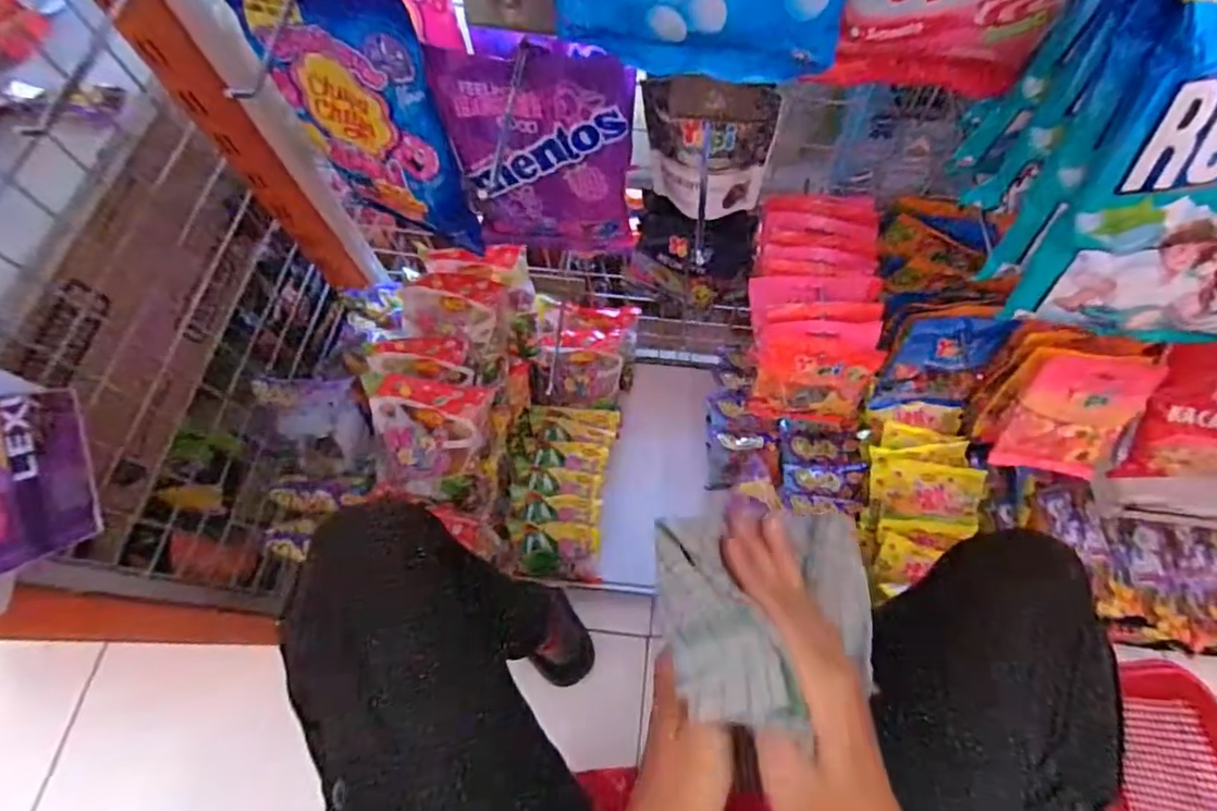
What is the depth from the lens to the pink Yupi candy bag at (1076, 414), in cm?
57.1
